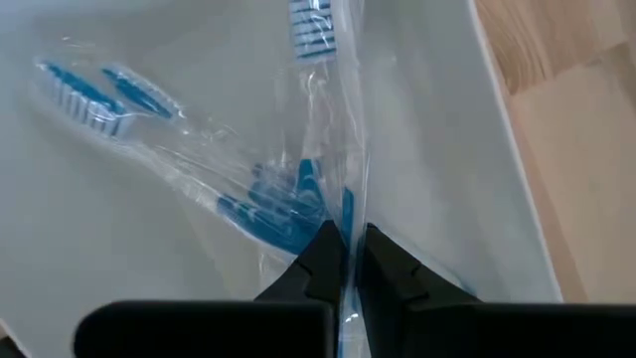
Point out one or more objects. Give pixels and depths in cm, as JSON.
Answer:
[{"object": "wrapped blue toothbrush", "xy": [317, 118], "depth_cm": 13.6}, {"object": "white tray", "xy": [118, 189], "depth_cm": 16.1}]

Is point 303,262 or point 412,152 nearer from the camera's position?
point 303,262

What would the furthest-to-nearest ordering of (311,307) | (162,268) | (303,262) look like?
(162,268) → (303,262) → (311,307)

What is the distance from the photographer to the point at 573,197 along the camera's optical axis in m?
0.139

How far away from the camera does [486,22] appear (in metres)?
0.124

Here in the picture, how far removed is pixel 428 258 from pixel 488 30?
98mm

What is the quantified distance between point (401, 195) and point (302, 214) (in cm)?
4.5

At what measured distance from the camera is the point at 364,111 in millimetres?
134

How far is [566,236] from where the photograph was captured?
5.65 inches

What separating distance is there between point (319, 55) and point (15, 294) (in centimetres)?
22.1

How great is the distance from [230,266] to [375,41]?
0.125 meters

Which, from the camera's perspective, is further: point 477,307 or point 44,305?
point 44,305

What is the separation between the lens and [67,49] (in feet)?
0.477

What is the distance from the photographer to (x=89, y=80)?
0.483 ft

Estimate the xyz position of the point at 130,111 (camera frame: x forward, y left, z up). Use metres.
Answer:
(0.148, 0.087, 0.032)

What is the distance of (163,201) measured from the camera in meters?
0.159

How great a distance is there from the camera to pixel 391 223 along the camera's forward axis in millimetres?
146

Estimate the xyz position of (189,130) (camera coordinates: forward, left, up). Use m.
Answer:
(0.148, 0.060, 0.023)
